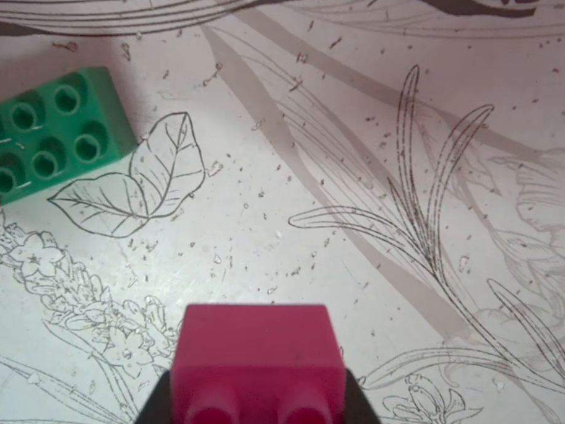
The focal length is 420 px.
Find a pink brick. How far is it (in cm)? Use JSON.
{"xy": [259, 372], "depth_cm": 7.1}
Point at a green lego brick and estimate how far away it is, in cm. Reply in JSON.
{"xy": [57, 132], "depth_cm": 14.3}
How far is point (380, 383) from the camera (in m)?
0.179
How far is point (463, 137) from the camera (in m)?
0.156
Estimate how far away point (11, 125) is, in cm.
13.9
